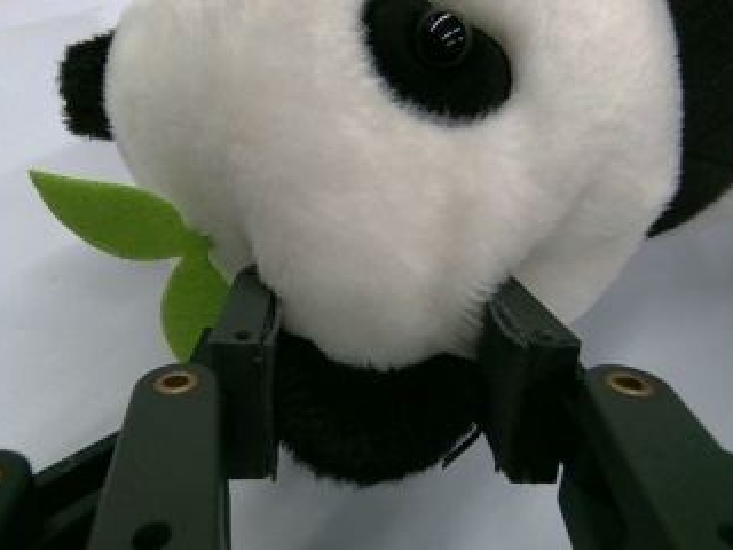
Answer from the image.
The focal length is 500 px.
Prompt: Need depth of the green felt leaf at (122, 225) from the camera.
1. 7 inches
2. 4 inches
Response: 2.

Prompt: how far is pixel (418, 211) from pixel (111, 150) in real life
Round it.
Response: 6 inches

Prompt: Which lies at the greater depth: pixel (553, 436) or pixel (418, 211)?
1. pixel (418, 211)
2. pixel (553, 436)
Response: 1.

Prompt: Pixel (111, 150) further away than pixel (724, 223)?
1. Yes
2. No
Response: 2.

